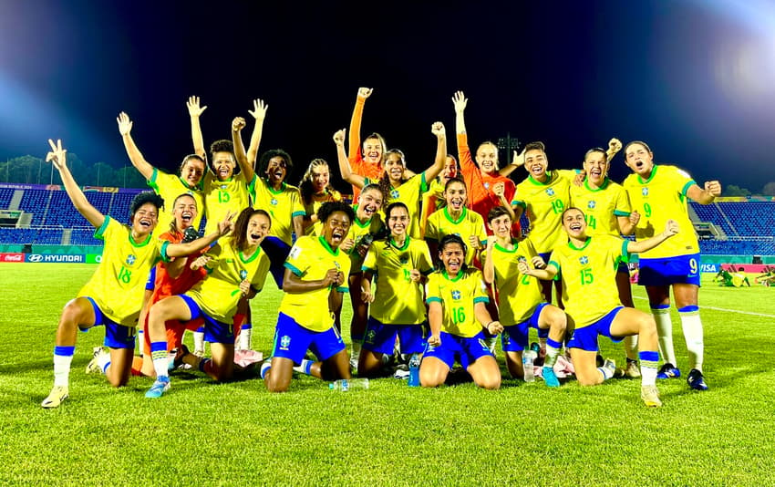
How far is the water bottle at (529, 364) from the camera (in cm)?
446.5
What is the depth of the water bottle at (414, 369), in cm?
438.3
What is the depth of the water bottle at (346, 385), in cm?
409.0
